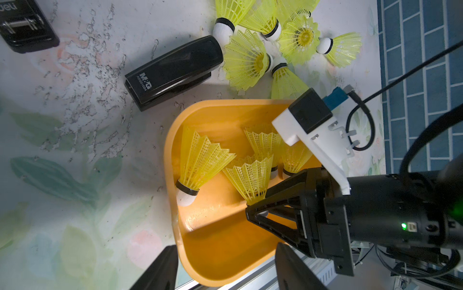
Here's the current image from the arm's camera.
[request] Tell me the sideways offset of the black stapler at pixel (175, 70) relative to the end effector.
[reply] 5.0 centimeters left, approximately.
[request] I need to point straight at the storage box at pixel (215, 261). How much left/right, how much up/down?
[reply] 1.1 centimeters left and 8.5 centimeters down.
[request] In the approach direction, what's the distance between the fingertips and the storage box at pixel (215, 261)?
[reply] 4.5 centimeters from the fingertips.
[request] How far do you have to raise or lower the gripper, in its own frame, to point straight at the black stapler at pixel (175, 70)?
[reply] For the arm to point straight at the black stapler at pixel (175, 70), its up/down shift in the gripper's frame is 8.5 centimeters up.
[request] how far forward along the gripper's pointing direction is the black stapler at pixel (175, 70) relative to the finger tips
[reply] The black stapler at pixel (175, 70) is 11.6 centimeters ahead.
